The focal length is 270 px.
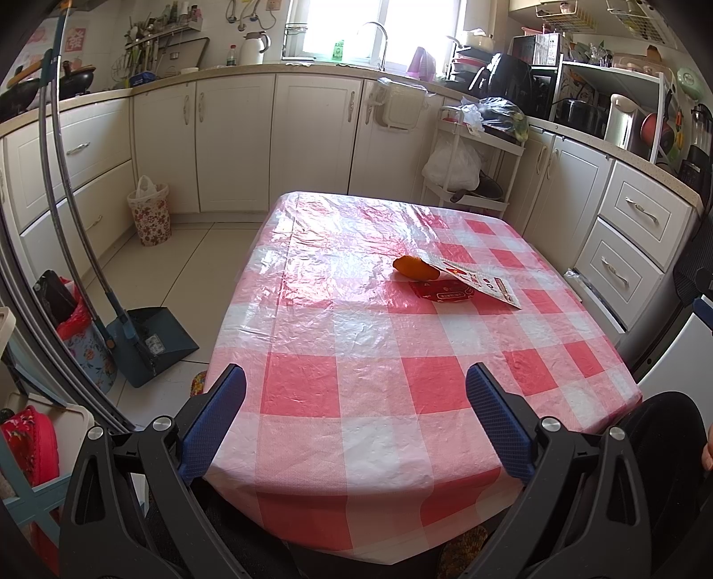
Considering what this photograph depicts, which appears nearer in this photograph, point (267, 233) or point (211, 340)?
point (267, 233)

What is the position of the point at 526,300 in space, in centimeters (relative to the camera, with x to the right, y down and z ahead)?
(23.8, 1.6, 32.7)

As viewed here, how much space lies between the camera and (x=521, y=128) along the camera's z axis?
0.80 meters

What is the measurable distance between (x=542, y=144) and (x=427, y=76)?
2.634 feet

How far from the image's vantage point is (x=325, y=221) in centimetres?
41.6

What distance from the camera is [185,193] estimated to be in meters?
1.10

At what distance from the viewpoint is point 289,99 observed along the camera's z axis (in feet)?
3.04

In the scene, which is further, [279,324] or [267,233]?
[267,233]

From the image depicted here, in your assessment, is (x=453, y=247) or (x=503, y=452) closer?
(x=503, y=452)

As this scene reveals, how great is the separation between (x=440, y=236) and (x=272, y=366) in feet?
1.16

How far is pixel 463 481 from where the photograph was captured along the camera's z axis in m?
0.14

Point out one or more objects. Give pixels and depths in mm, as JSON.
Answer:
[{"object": "tablecloth", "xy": [339, 339], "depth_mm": 234}, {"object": "orange peel", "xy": [413, 266], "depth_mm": 316}]

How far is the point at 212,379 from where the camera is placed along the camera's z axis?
17.6 centimetres

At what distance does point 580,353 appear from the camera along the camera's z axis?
250 mm

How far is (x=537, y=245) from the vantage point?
3.131 ft

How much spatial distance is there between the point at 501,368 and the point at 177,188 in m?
1.43

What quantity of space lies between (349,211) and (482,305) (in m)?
0.27

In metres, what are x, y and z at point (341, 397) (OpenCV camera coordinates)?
(-0.009, 0.078, 0.186)
